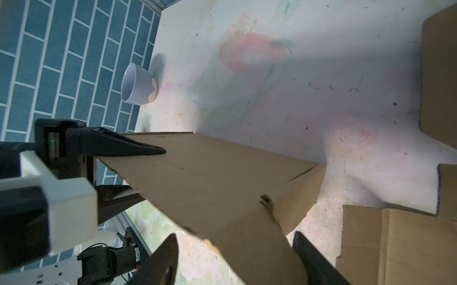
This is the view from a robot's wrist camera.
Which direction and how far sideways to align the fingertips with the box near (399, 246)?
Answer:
Right by 17.5 centimeters.
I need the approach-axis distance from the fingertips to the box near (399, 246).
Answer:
4.3 centimeters.
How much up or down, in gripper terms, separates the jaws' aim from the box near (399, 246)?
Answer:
Down by 7.2 centimeters.
